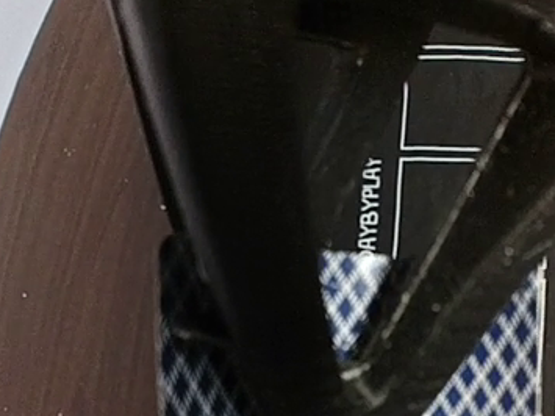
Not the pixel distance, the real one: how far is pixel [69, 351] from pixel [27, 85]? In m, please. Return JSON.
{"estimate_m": 0.327}
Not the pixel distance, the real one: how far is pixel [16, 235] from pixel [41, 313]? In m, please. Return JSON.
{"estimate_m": 0.097}
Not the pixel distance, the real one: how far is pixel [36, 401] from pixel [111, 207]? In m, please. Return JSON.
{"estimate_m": 0.188}
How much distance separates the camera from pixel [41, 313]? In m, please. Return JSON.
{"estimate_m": 0.450}
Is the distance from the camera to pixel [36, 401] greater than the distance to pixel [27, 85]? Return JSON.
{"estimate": false}
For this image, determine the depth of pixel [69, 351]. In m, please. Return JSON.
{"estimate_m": 0.422}
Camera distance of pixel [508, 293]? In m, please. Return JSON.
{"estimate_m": 0.057}
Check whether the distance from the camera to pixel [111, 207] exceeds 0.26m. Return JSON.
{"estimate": true}
